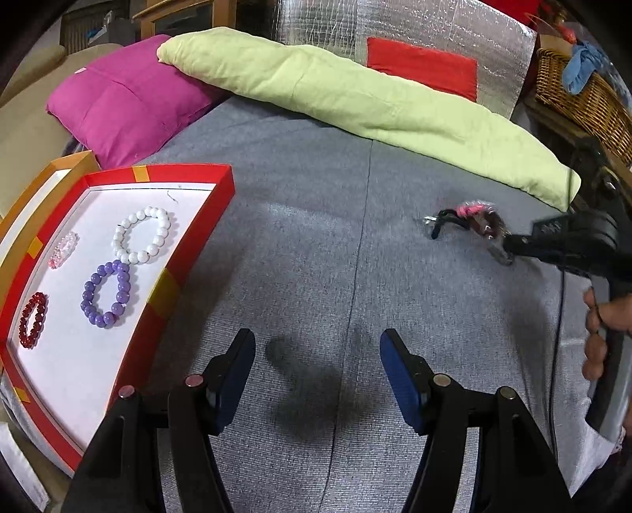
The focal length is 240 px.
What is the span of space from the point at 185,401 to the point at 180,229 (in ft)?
0.510

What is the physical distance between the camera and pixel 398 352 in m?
0.093

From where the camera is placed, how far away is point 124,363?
89 mm

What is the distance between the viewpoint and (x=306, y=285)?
0.162 m

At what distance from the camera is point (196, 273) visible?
0.158 metres

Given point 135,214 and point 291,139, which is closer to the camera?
point 135,214

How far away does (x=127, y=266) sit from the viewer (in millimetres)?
147

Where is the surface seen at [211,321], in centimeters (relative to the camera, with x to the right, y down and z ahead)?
(-6.4, 3.1, 13.9)

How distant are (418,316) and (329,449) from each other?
102mm

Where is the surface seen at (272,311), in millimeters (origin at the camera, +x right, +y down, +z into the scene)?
(-27, 25, 148)

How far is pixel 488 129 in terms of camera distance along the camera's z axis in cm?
31.7

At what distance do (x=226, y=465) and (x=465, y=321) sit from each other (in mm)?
180

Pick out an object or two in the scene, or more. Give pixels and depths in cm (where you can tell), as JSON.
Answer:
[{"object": "long lime-green pillow", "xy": [356, 99], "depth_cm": 28.1}, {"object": "wicker basket", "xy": [585, 91]}, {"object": "magenta cushion", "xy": [122, 99]}, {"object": "orange-rimmed box", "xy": [43, 178]}, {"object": "red-rimmed white tray", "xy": [189, 253], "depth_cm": 15.0}]

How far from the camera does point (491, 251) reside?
199mm

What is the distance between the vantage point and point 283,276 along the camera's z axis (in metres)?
0.165

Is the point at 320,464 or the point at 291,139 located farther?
the point at 291,139

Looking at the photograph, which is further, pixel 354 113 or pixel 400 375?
pixel 354 113

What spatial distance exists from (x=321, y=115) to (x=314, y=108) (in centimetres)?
1.7
